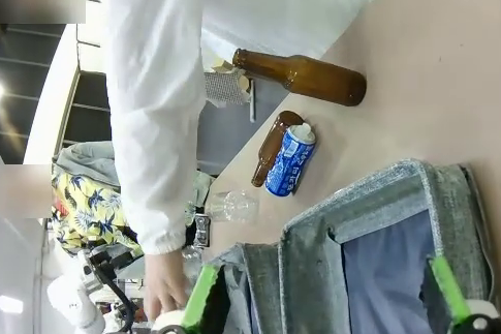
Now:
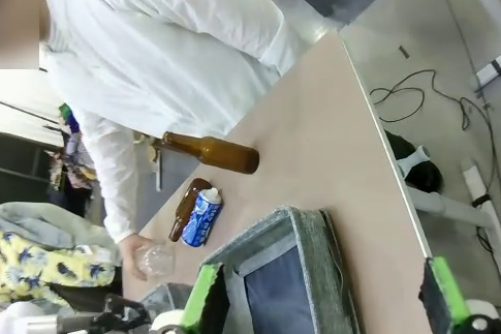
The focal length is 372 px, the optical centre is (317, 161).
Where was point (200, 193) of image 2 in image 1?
[289, 130]
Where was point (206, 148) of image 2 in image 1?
[294, 71]
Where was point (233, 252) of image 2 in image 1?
[329, 214]
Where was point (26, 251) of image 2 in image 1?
[96, 194]
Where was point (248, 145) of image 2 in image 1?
[352, 67]
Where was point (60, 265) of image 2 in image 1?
hidden
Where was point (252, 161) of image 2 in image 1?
[356, 90]
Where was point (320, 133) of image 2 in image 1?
[458, 52]
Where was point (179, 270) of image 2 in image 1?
[262, 222]
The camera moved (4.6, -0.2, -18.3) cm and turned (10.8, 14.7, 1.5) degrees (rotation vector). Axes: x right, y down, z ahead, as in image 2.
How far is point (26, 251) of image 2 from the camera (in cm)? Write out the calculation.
In image 1: (96, 194)
Lens distortion: too large to triangulate
Depth by eye ≈ 107.3 cm
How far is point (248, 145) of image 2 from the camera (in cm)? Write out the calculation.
In image 1: (352, 67)
Lens distortion: small
With the camera's turn undone = (352, 67) rotated by (-10.8, -14.7, -1.5) degrees = (254, 139)
Disparity in x = 254 - 248 = 6 px, too small to triangulate
Depth by eye ≈ 77.0 cm
